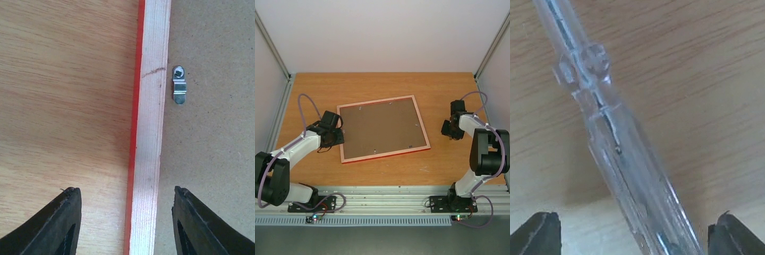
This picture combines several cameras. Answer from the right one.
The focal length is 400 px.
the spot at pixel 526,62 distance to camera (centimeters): 9.8
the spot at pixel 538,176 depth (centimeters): 10.6
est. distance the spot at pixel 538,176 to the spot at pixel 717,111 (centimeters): 4.9
